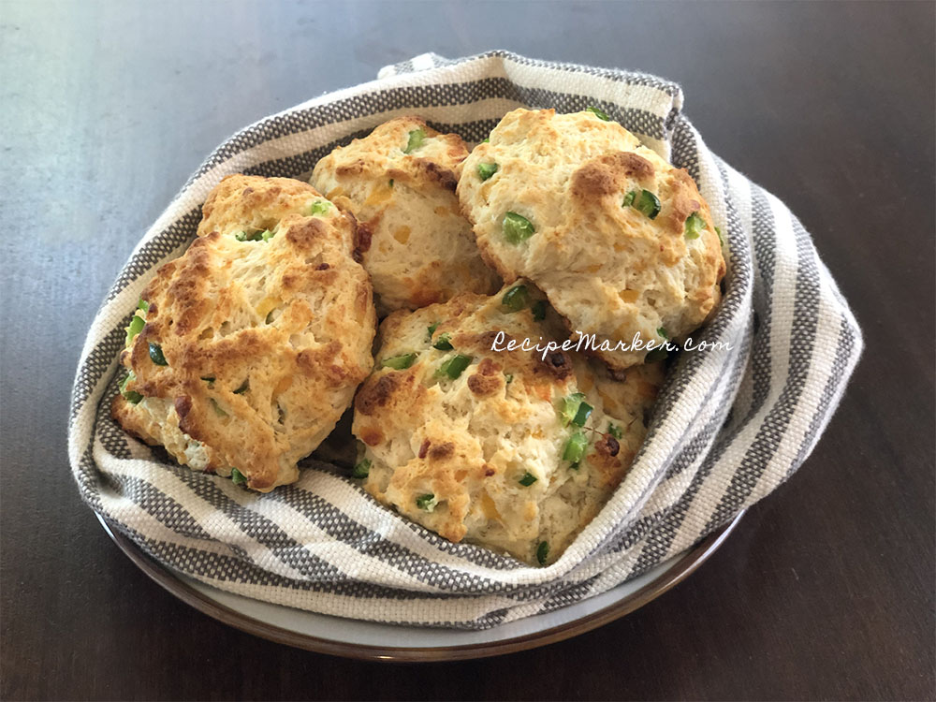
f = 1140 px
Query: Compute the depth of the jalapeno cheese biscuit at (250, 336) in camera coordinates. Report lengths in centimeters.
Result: 34.2 centimeters
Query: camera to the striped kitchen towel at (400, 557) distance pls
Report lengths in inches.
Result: 13.1 inches
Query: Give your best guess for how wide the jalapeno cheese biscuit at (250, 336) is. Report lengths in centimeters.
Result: 7.2 centimeters
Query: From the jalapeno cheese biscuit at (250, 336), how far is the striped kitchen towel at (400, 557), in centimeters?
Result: 8.0 centimeters
